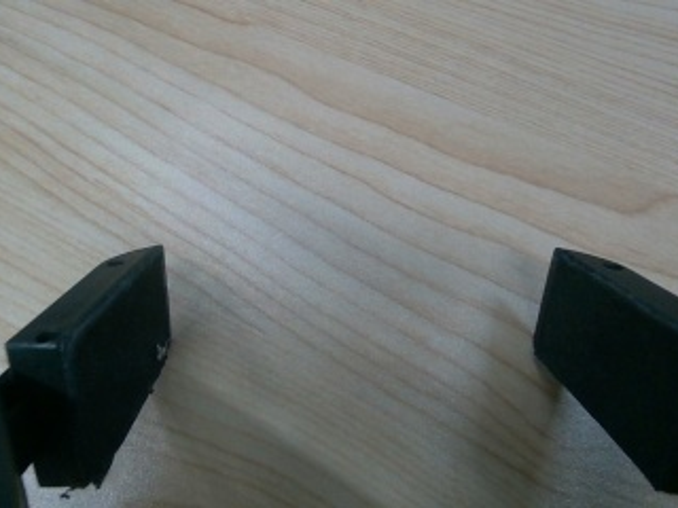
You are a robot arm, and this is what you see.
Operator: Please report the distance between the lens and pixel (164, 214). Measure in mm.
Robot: The depth is 114 mm.
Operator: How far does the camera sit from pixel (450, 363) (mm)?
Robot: Around 101 mm.
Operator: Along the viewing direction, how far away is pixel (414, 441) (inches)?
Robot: That's 3.7 in.
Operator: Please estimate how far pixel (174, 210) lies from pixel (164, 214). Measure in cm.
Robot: I get 0.3 cm.
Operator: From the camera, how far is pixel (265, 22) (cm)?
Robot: I'd say 15.0 cm.
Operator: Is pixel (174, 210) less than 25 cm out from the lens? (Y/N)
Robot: Y.
